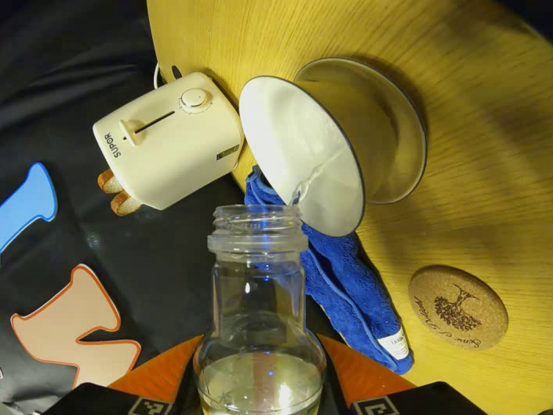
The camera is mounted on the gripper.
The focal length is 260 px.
Of the two, the spot at pixel (137, 321) and the spot at pixel (209, 357), the one nearest the camera is the spot at pixel (209, 357).
The depth of the spot at pixel (232, 249) is 85 mm.
When the spot at pixel (191, 318) and the spot at pixel (442, 161) are compared by camera distance, the farther is the spot at pixel (191, 318).
Judging by eye, the spot at pixel (253, 370) is 72 mm from the camera.
The depth at the spot at pixel (77, 219) is 397 mm.
The spot at pixel (77, 219) and the spot at pixel (209, 357) are 499 mm apart.
